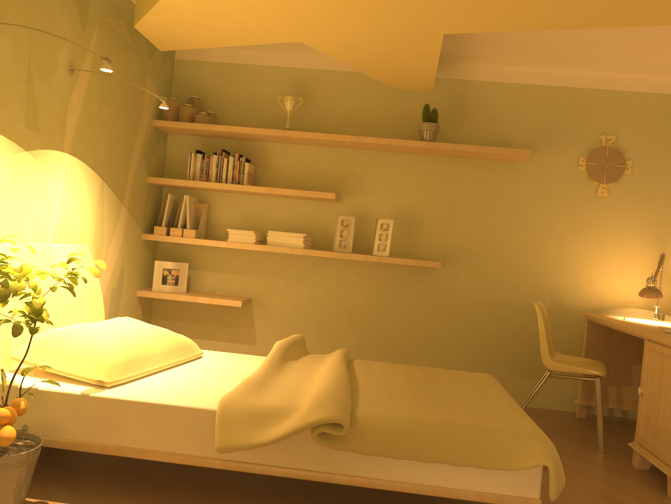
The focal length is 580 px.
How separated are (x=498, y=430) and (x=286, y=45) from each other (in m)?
3.10

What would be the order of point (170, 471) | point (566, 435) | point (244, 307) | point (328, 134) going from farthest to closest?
point (244, 307) > point (328, 134) > point (566, 435) > point (170, 471)

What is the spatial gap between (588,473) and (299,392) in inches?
64.2

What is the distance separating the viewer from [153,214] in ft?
13.9

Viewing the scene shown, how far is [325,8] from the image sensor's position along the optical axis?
281 cm

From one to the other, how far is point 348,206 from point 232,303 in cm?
109

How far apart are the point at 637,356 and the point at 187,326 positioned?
320cm

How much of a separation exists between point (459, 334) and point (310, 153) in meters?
1.71

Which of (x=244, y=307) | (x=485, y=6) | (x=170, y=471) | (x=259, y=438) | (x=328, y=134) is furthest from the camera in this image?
(x=244, y=307)

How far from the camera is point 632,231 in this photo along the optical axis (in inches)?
162

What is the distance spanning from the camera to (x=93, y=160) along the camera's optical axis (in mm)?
3308

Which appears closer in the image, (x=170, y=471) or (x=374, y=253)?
(x=170, y=471)

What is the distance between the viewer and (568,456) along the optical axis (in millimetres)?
3154

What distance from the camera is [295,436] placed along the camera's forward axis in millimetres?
2090

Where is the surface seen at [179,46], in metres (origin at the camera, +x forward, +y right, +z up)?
(3.60, -0.97, 1.27)

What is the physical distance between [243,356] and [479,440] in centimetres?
148

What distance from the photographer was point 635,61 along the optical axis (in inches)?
149

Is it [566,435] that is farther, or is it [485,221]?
[485,221]

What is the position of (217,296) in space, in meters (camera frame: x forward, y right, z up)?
(4.16, -0.85, -0.32)

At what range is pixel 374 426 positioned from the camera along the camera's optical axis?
6.68 ft

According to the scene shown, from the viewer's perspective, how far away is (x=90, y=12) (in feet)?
10.3

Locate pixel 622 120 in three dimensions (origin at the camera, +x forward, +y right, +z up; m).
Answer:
(4.11, 2.03, 0.93)

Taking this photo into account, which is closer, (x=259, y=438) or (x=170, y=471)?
(x=259, y=438)
